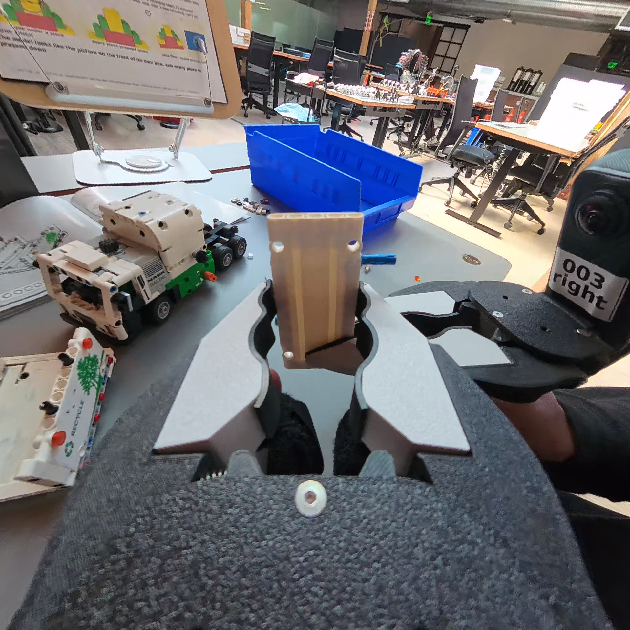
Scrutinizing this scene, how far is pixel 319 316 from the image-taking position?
5.26 inches

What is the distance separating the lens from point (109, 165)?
500 millimetres

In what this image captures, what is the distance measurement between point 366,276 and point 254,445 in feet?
1.153

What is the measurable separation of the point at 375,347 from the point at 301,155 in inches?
17.23

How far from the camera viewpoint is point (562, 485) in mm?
219

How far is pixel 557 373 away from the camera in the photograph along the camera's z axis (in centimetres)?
12.8

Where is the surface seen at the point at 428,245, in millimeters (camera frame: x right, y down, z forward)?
(215, -131, 502)

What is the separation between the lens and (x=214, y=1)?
1.413 feet

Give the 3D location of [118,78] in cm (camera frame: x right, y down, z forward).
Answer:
(-28.2, -34.0, 38.0)

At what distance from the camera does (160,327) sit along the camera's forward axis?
27.2 cm

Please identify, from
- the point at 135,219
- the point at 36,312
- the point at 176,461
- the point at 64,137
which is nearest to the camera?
the point at 176,461

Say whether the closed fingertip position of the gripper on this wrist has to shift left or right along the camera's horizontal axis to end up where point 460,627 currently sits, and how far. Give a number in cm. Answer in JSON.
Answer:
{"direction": "right", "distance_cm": 2.0}

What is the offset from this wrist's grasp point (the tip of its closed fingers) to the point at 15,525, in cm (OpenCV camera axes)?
(-17.7, 13.9, 0.3)

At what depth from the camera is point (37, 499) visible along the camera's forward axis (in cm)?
16.5

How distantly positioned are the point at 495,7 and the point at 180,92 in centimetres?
771.6

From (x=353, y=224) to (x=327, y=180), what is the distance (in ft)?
1.176

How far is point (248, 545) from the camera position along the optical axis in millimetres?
44

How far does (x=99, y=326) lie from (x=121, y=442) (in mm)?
219

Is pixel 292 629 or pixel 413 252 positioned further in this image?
pixel 413 252

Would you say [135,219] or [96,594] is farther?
[135,219]

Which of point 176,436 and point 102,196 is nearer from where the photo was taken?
point 176,436

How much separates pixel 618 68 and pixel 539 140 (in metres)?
5.144

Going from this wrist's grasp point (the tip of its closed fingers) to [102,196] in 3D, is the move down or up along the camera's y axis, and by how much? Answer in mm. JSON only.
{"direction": "up", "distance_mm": 159}

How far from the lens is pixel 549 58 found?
489.1cm

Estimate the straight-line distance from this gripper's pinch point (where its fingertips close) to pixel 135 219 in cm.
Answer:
18.5

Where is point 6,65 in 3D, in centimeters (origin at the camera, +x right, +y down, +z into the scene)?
(-37.5, -30.2, 32.1)

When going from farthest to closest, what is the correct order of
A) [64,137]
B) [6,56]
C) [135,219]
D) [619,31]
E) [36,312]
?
[619,31], [64,137], [6,56], [36,312], [135,219]
